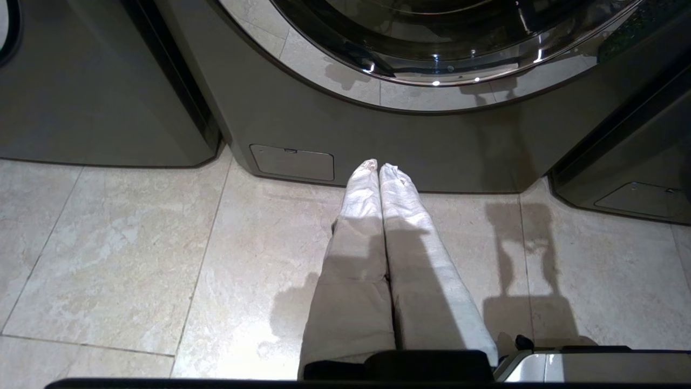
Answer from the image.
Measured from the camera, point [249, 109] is 56.6 cm away.
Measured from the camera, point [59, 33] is 46.3 cm away.
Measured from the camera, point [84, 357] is 64.7 cm away.
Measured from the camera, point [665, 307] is 69.4 cm away.
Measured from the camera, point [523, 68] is 43.7 cm away.
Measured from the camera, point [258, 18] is 39.2 cm away.
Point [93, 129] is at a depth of 65.8 cm.
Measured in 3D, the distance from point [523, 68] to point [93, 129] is 72.6 cm.
